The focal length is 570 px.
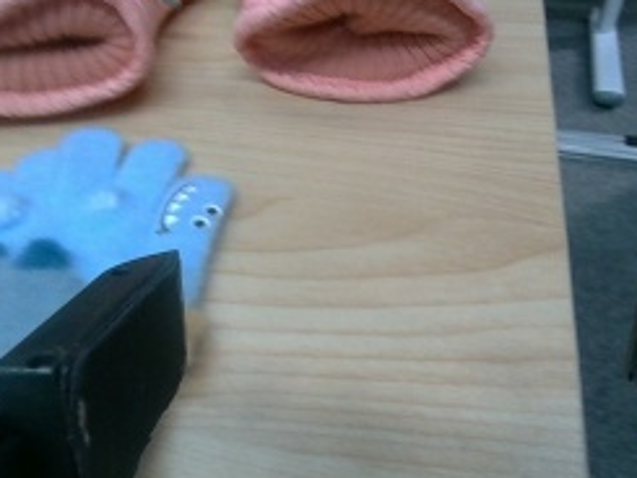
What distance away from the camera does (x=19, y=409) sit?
65 mm

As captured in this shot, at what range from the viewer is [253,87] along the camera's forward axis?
24.6 centimetres

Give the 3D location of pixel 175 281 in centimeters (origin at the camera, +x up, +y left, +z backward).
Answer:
(-0.7, 2.4, -9.5)

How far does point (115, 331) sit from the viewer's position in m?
0.075

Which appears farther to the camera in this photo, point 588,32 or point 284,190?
point 588,32

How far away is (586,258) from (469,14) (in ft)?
2.928

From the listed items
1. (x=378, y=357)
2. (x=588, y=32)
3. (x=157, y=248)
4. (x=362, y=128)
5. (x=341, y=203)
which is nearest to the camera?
(x=378, y=357)

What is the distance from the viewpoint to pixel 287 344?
14.7cm

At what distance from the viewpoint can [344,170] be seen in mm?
199

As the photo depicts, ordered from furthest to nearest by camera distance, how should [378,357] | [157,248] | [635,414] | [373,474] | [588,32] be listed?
[588,32], [635,414], [157,248], [378,357], [373,474]

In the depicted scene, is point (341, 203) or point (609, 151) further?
point (609, 151)

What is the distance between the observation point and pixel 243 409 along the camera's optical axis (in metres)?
0.134

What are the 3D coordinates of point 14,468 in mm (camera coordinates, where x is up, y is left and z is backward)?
(-26, 34, -64)

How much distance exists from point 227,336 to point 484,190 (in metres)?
0.098

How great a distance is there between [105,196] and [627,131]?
1.337m

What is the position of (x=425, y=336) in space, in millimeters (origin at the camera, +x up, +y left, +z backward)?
(-26, -28, -146)

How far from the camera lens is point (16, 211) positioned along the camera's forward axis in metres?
0.178

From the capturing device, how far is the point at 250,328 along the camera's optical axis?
0.151 m

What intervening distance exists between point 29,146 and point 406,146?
142 mm

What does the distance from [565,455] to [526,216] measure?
0.263 feet

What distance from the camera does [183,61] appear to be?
0.265 meters

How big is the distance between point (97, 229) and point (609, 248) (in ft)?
3.363

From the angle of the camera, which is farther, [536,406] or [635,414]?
[635,414]
